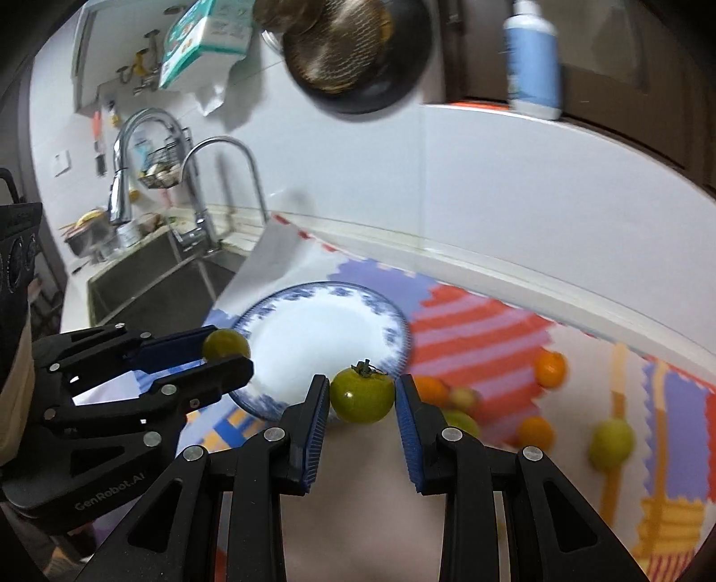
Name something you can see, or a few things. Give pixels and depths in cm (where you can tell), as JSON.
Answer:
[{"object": "sink", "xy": [148, 278]}, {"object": "colourful mat", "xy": [475, 323], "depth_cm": 32.2}, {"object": "tap", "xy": [192, 183], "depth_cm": 48.4}, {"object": "dark pan", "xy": [410, 56]}]

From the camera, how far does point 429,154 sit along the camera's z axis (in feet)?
0.964

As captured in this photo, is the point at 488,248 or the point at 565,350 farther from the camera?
the point at 488,248

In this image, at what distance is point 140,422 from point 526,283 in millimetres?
385

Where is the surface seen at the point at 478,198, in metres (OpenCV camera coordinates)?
(0.140, -0.132, 0.294)

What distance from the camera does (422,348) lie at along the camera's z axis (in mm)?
299

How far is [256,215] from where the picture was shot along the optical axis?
0.568 meters

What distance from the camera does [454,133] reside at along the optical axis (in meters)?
0.258

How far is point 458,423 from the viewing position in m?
0.182

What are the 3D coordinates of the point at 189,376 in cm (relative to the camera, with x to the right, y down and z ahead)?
(-7.7, 3.1, 10.4)

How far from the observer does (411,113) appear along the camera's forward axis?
27.0 cm

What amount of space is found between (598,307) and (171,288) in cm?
76.1

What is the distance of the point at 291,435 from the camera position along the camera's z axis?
0.266 ft

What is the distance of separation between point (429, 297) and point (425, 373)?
0.126m

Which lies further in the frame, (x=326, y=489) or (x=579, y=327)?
(x=579, y=327)

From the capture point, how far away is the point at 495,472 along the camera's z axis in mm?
63

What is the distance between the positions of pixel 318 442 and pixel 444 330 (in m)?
0.258
